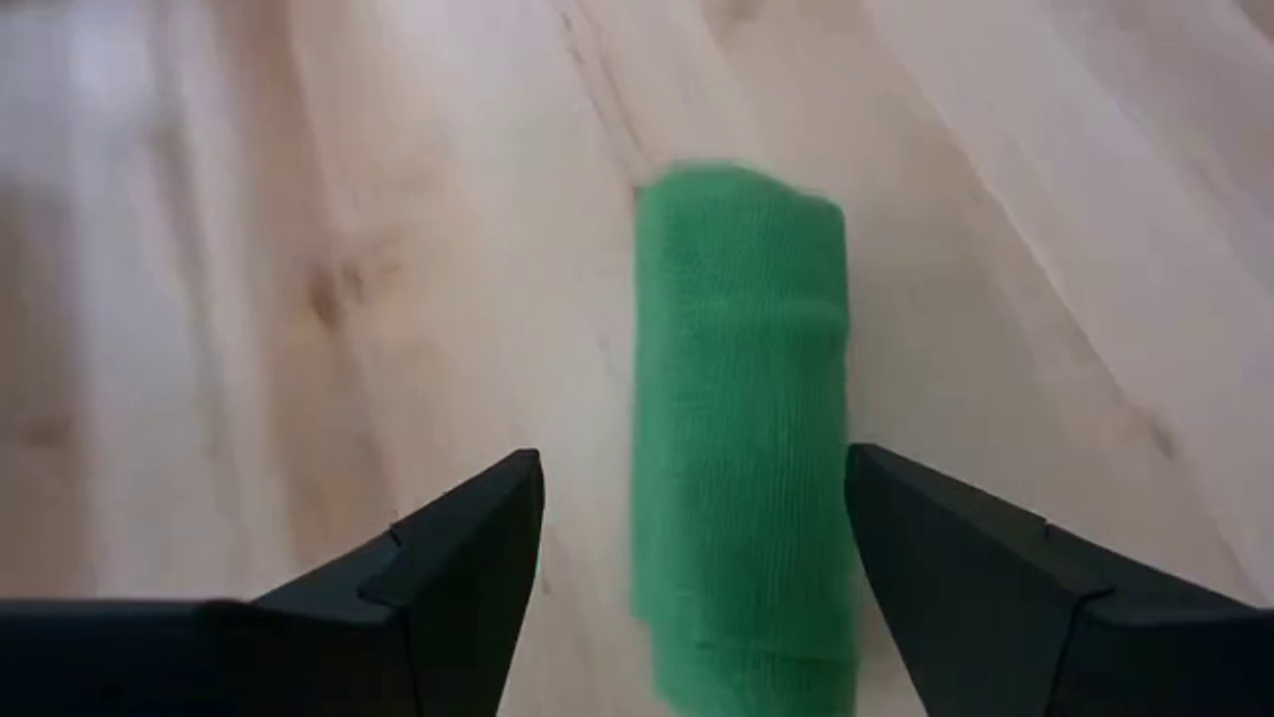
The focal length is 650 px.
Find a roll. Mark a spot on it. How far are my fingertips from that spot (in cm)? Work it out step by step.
Where the fingertips would meet: at (701, 477), depth ≈ 11.0 cm
Roll: at (741, 399), depth ≈ 12.5 cm
Forward = object depth − fingertip depth = 12.5 − 11.0 = 1.5 cm
Right of the fingertips ≈ 0.9 cm
Down from the fingertips ≈ -1.2 cm
Straight-line distance = √(forward² + right² + down²) = √(1.5² + 0.9² + (-1.2)²) = 2.1 cm
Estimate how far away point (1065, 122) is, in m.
0.177
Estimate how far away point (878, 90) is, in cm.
18.8
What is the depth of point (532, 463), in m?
0.098
